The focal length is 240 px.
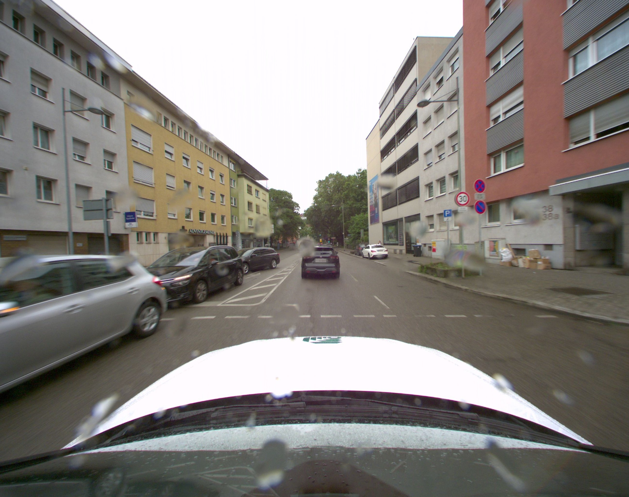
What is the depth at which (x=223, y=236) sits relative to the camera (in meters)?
33.2

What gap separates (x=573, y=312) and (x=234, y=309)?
330 inches

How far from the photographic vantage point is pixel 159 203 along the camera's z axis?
22137mm

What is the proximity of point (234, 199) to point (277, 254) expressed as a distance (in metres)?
25.0

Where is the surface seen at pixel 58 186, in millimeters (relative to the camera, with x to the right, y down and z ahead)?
(-15710, -3576, 14204)

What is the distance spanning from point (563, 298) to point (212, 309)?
31.4 feet

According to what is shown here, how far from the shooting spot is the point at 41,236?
1342cm

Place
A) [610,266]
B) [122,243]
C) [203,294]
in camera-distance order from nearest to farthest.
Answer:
[203,294], [610,266], [122,243]

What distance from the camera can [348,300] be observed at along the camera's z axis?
7249 millimetres

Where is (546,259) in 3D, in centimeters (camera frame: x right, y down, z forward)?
(1033, 55, 1069)

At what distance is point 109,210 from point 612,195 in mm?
25296

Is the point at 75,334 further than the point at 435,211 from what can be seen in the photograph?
No

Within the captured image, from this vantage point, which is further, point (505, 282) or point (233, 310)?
point (505, 282)

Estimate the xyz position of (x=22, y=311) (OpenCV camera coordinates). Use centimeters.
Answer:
(-349, 74, 277)

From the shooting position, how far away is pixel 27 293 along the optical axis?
9.00 feet

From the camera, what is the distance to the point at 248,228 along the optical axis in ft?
130

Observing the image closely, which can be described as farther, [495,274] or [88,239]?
[88,239]

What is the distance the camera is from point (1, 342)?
2.30m

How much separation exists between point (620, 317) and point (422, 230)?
17.0 m

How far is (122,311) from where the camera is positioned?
3.65 metres

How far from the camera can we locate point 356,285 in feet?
31.9

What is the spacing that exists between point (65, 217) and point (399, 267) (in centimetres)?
2115

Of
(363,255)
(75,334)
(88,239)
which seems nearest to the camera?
(75,334)
